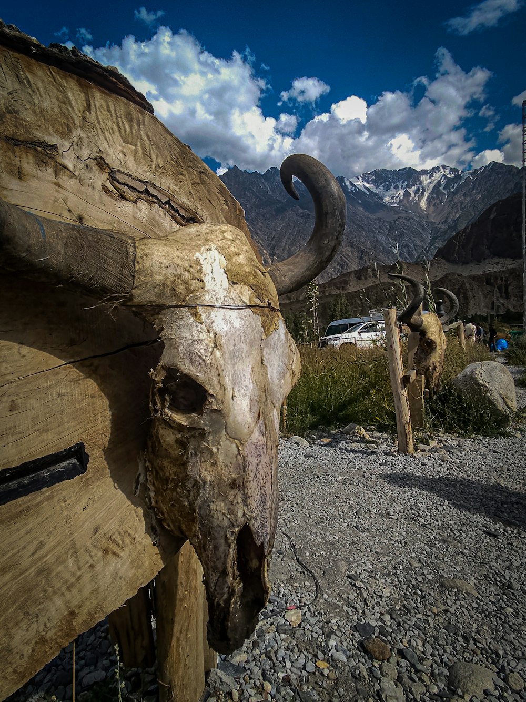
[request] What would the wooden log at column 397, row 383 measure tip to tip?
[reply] about 0.98 meters
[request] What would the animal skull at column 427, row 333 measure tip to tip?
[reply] about 0.81 meters
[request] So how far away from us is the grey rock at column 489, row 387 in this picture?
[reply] about 3.78 meters
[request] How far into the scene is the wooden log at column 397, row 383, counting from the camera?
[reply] about 3.19 meters
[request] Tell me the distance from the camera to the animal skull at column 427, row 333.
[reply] about 3.45 meters
